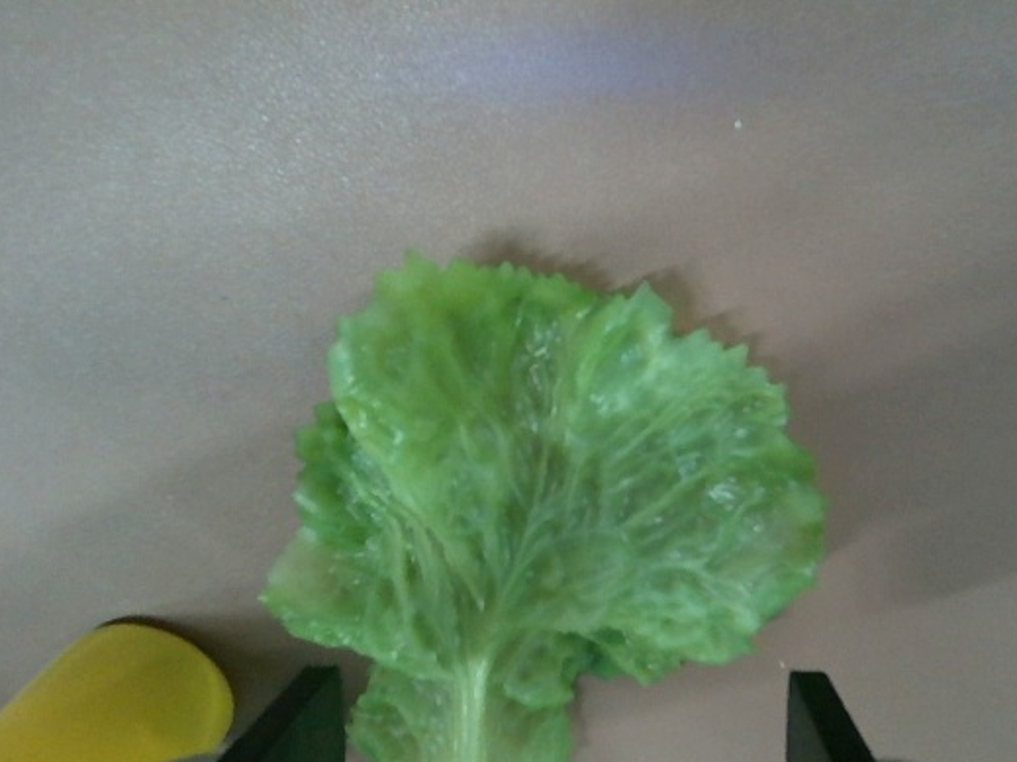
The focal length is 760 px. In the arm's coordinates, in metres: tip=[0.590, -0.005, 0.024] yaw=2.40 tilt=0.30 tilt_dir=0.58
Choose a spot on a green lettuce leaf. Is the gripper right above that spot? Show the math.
Green lettuce leaf: at (559, 508)
Where the gripper would land: (581, 635)
Offset right in the picture ≈ -0.003 m
Offset up in the picture ≈ 0.038 m
Picture right, in the arm's axes = (cos(yaw), sin(yaw)) = (cos(2.40), sin(2.40)) = (-0.737, 0.675)
Picture up, in the arm's axes = (-sin(yaw), cos(yaw)) = (-0.675, -0.737)
Move = offset right × picture right + offset up × picture up = -0.003 × (-0.737, 0.675) + 0.038 × (-0.675, -0.737) = (-0.023, -0.030) m
Target = tip + move = (0.590, -0.005) + (-0.023, -0.030) = (0.567, -0.035) m
Distance to move = √((-0.023)² + (-0.030)²) = 0.038 m
Lined up (within 0.02 m)? 0.038 ≥ 0.02, so no
